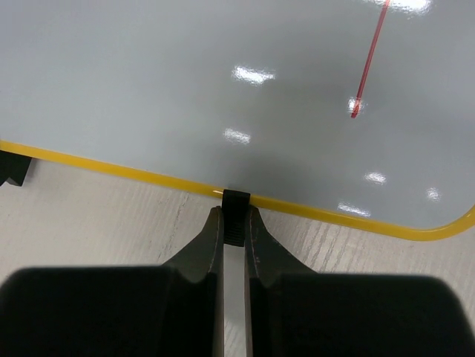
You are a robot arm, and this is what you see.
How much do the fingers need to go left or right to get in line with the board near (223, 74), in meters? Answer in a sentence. Measured left/right from the fingertips, the board near (223, 74) sits 0.008 m to the left.
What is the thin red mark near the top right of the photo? A red line
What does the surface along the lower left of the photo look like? It is a plain, pale surface with a faint grain.
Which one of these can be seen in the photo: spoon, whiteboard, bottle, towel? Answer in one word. Whiteboard
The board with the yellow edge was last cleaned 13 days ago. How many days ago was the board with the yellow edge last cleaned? It was last cleaned 13 days ago.
